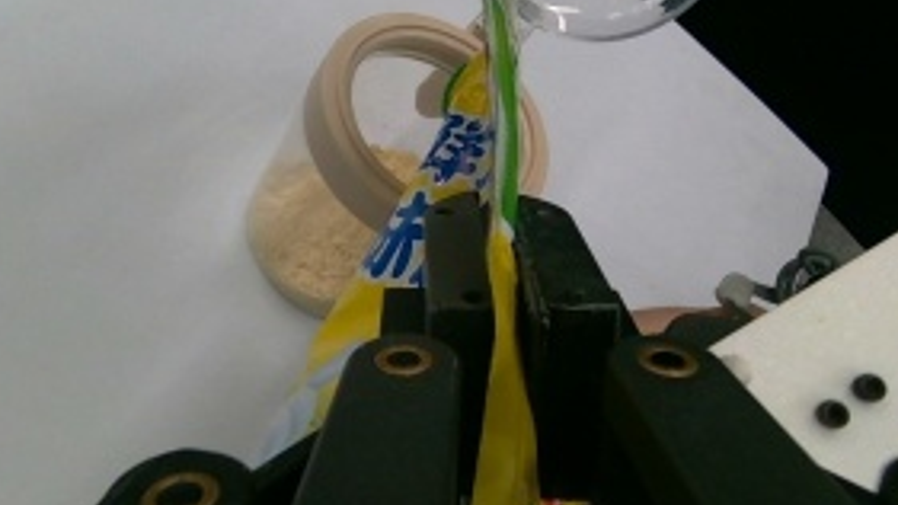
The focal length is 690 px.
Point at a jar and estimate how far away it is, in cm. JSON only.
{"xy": [353, 202], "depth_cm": 20.2}
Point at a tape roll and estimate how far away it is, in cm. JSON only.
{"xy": [413, 36], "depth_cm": 22.8}
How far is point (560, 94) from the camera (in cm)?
38.5
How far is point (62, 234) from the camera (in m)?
0.24
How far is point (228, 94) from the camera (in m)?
0.29
